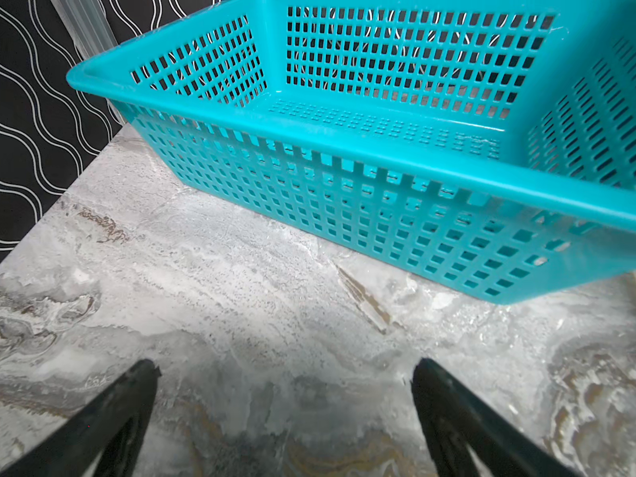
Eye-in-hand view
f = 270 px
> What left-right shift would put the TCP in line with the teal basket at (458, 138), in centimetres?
It's 17.7 cm to the right.
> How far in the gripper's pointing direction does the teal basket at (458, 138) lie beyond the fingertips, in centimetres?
22.2 cm.
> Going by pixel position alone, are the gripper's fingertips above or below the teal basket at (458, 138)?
The gripper's fingertips appear below the teal basket at (458, 138) in the image.
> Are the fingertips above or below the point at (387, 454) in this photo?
In the photo, the fingertips are above the point at (387, 454).
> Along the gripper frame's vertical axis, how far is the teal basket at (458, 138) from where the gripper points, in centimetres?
The gripper should go 4.0 cm up.
